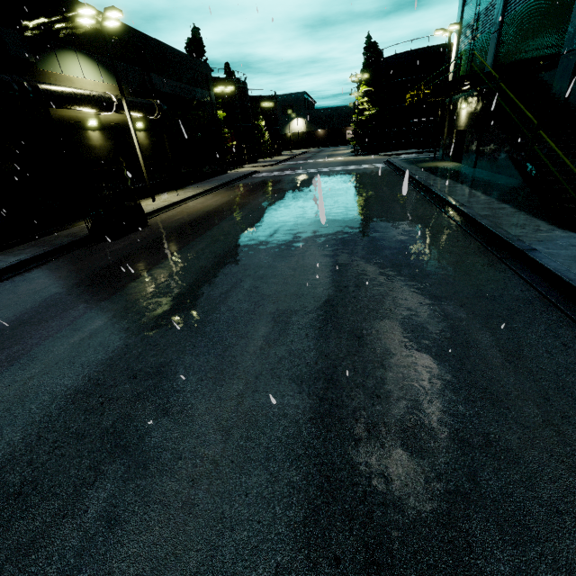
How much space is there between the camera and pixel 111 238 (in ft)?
40.9

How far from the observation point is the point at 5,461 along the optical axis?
3.52 metres

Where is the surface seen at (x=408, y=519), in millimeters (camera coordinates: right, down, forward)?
(1092, 2106, 2617)

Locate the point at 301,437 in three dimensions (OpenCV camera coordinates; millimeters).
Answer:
(166, 1787, 3434)

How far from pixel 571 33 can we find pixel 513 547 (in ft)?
57.0

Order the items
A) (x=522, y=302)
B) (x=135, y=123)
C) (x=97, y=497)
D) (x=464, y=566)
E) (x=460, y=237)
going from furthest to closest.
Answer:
(x=135, y=123) > (x=460, y=237) > (x=522, y=302) > (x=97, y=497) > (x=464, y=566)

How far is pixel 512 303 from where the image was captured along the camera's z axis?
18.0 feet

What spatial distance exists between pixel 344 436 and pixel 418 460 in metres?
0.80

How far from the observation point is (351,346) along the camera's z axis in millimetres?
4816

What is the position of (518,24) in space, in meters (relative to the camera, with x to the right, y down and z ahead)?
(11.99, -13.67, 14.95)

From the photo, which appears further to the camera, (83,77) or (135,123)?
(135,123)

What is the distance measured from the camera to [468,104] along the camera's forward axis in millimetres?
21266

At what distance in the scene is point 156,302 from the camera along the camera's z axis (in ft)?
22.7

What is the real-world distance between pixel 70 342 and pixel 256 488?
4.95 m

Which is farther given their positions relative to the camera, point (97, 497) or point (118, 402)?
point (118, 402)

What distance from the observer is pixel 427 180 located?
17312 mm

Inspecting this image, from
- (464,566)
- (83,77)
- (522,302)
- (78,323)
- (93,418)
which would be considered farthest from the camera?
(83,77)

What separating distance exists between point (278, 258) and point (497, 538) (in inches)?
287

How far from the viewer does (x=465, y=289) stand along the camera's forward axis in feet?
20.1

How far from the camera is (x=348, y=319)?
217 inches

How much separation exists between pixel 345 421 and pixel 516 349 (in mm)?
2991

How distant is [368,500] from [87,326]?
628cm

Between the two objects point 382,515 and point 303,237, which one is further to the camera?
point 303,237
